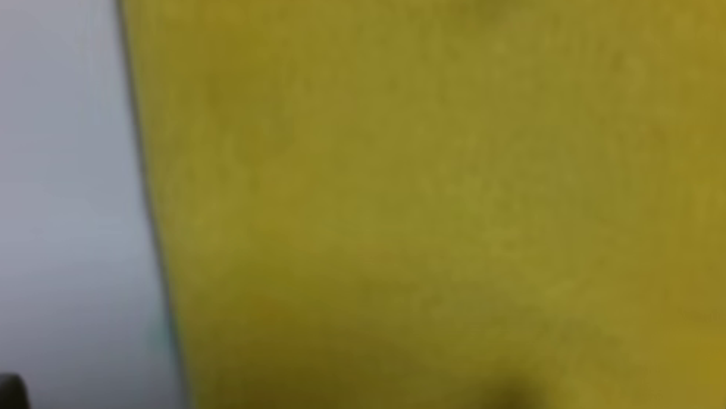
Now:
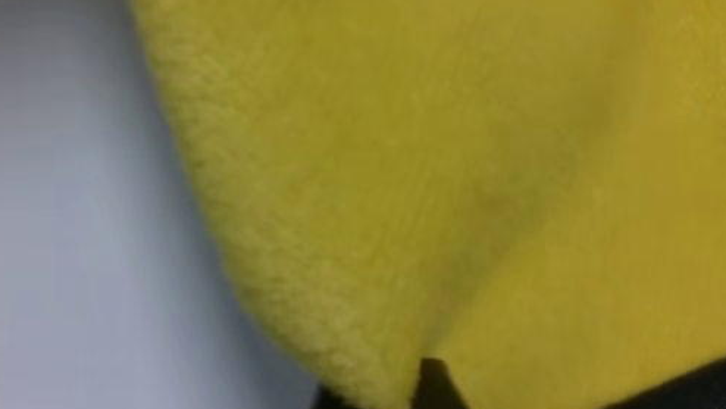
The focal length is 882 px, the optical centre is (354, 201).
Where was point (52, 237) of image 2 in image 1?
out of view
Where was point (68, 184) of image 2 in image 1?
out of view
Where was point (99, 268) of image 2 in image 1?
out of view
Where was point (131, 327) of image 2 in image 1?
out of view
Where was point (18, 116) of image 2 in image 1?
out of view
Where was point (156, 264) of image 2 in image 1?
out of view
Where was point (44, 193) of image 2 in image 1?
out of view
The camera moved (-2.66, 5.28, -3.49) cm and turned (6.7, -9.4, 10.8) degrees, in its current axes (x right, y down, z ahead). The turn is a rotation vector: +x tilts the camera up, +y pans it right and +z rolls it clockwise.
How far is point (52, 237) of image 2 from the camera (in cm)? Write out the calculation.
Same point in image 1: out of view, so can't triangulate
Depth ≈ 17.0 cm
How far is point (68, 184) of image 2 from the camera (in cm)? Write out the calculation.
Same point in image 1: out of view, so can't triangulate
Depth ≈ 16.8 cm
